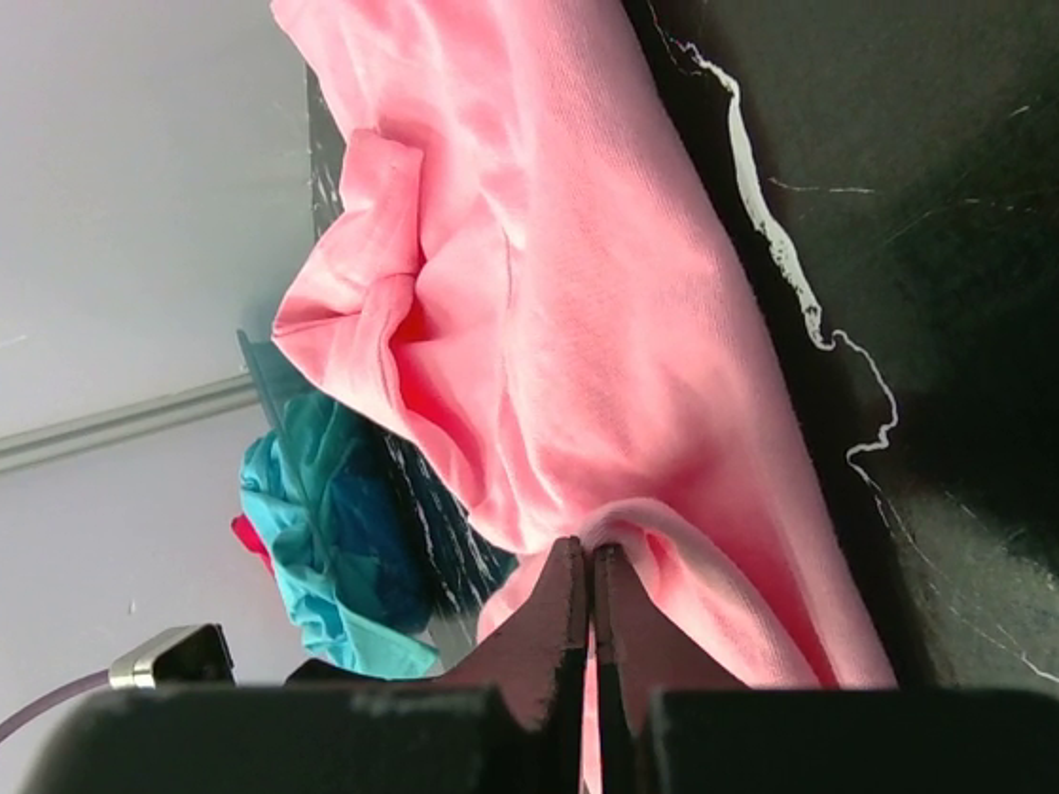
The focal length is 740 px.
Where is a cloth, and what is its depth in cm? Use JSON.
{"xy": [347, 577], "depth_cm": 63.7}
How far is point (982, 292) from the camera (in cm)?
10.3
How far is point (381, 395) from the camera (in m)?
0.236
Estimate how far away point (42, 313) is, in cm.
56.8
